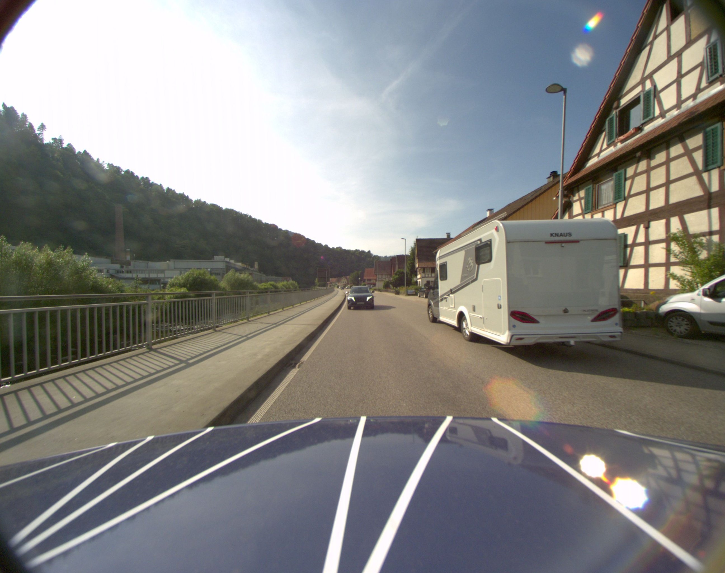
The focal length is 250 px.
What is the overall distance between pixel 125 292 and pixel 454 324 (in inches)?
2000

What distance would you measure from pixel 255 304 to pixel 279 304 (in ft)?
11.3

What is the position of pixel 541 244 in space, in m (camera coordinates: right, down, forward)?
(2.60, -0.66, 3.73)

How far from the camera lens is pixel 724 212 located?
22.2ft

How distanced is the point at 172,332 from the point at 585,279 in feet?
27.2

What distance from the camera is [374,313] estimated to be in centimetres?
1589

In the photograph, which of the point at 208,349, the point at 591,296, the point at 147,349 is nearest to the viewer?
the point at 591,296

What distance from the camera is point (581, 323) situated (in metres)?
3.67

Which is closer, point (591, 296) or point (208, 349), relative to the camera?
point (591, 296)

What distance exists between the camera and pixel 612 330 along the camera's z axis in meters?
3.70

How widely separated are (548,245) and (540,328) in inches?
48.3

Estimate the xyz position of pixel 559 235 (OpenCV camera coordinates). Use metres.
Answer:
(2.83, -0.78, 3.69)

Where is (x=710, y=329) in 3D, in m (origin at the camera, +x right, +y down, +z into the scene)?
(7.32, 0.85, 5.38)

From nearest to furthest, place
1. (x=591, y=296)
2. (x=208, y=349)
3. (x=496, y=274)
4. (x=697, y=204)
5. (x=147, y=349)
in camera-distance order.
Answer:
(x=591, y=296)
(x=496, y=274)
(x=147, y=349)
(x=208, y=349)
(x=697, y=204)

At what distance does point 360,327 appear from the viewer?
10.9 m

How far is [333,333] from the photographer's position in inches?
373

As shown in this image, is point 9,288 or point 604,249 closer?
point 604,249

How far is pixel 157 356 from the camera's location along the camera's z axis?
18.2 feet

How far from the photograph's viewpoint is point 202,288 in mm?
56226

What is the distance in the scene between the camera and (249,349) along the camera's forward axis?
619 centimetres

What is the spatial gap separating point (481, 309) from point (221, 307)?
25.4ft

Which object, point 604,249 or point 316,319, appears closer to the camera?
point 604,249

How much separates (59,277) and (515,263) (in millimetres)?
43164
